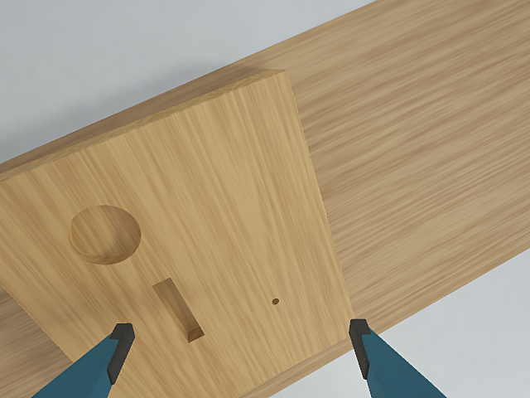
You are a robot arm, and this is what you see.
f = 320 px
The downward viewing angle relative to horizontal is 62 degrees.
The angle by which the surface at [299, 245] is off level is 0 degrees.
